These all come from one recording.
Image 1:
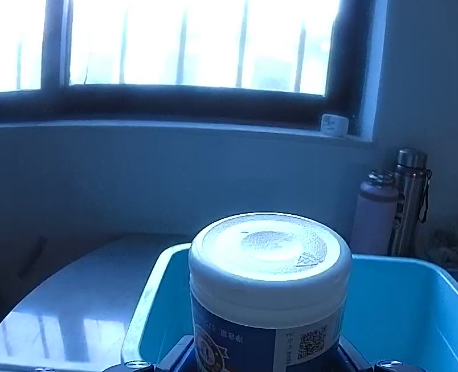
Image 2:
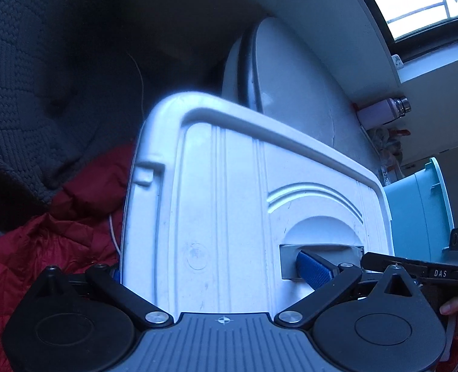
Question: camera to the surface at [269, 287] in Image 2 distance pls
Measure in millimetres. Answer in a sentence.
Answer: I'd say 117 mm.

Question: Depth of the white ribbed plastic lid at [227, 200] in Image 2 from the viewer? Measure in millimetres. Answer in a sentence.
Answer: I'd say 120 mm.

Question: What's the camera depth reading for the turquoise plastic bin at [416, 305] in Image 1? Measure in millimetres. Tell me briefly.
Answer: 435 mm from the camera.

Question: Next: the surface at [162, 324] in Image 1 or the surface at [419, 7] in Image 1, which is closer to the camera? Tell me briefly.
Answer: The surface at [162, 324] in Image 1, it seems.

